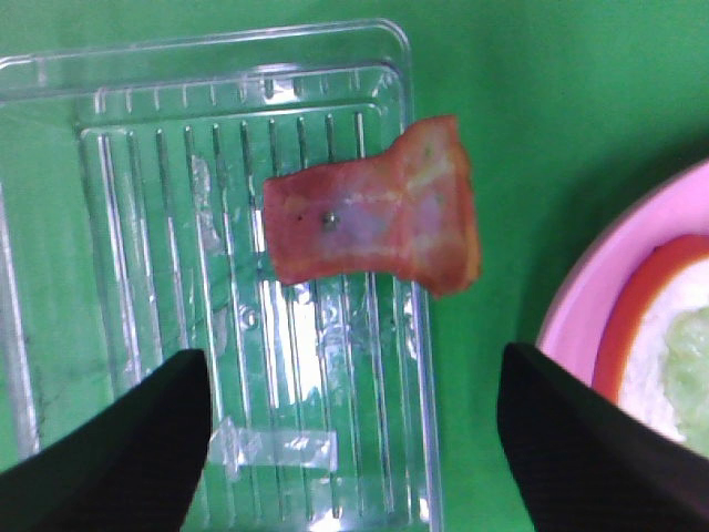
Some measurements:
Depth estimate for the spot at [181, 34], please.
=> Approx. 20.9 cm.
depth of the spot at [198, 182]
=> Approx. 21.5 cm.
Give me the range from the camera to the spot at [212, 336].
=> Approx. 22.1 cm.
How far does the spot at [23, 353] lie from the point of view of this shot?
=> Approx. 22.5 cm.
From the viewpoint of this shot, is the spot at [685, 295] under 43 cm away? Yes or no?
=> Yes.
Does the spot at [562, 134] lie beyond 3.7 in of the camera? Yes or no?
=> Yes.
